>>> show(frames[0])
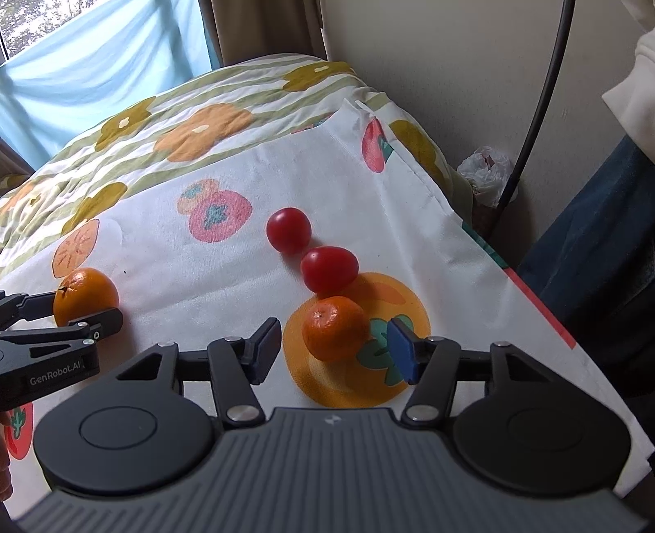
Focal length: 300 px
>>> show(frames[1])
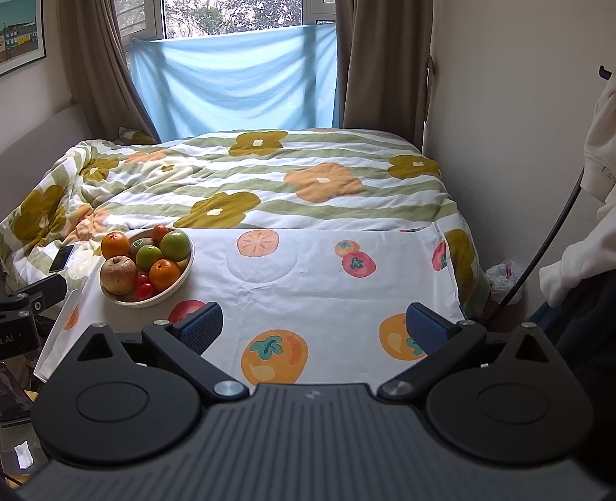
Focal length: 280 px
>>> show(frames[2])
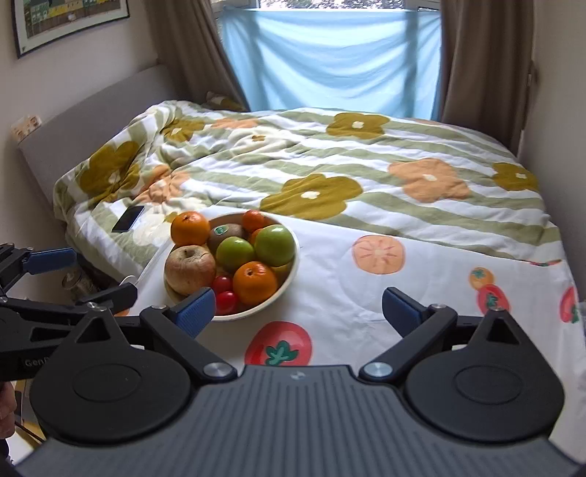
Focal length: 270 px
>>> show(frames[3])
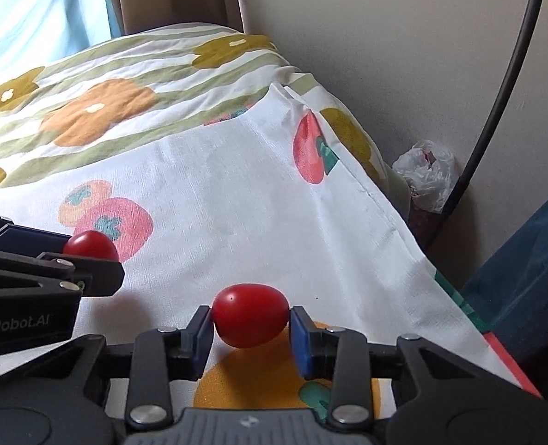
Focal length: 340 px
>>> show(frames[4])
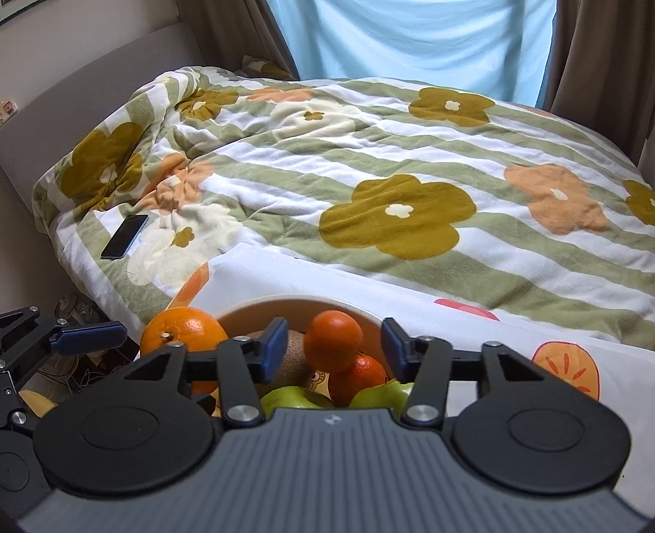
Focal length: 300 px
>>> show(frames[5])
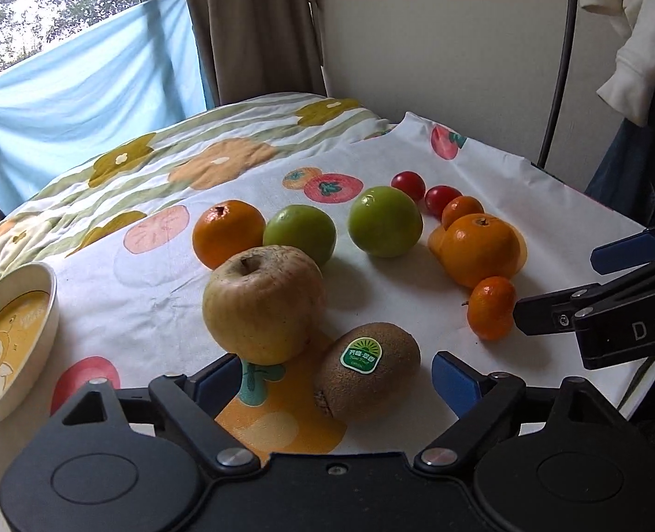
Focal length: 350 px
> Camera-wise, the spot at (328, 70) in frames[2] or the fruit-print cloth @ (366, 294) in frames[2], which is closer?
the fruit-print cloth @ (366, 294) in frames[2]
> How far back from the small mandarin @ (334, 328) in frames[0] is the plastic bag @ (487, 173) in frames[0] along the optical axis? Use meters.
roughly 0.484 m
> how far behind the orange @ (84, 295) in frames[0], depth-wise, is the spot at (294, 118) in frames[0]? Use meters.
roughly 0.511 m
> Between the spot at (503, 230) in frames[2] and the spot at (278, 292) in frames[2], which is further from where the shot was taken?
the spot at (503, 230) in frames[2]
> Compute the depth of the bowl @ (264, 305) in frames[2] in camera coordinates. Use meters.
roughly 0.305 m
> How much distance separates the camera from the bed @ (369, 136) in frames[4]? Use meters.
roughly 0.779 m
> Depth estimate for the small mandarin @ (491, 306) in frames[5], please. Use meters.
roughly 0.182 m
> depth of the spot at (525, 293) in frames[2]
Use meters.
roughly 0.293 m
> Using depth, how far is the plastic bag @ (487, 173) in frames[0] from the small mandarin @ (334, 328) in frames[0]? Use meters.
roughly 0.644 m
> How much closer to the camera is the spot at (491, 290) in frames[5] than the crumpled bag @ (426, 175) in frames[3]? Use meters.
0.456 m
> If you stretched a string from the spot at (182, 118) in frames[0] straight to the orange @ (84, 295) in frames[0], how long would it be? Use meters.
roughly 0.797 m
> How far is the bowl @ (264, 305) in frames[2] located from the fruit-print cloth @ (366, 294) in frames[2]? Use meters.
roughly 0.134 m
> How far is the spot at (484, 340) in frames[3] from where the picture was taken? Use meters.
roughly 0.105 m
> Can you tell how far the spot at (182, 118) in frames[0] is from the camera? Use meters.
roughly 0.776 m
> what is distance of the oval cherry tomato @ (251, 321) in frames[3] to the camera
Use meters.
roughly 0.129 m
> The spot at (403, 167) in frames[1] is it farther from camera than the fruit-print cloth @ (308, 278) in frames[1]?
yep
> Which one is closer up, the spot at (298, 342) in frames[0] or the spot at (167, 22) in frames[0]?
the spot at (298, 342) in frames[0]
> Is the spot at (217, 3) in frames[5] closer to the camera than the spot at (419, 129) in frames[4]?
nope
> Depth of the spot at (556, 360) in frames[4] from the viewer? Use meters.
roughly 0.187 m
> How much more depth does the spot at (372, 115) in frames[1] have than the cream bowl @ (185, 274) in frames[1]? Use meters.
roughly 1.047 m
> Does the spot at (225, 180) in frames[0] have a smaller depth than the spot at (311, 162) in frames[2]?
yep
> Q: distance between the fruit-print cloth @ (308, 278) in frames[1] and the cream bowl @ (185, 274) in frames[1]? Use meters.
roughly 0.203 m
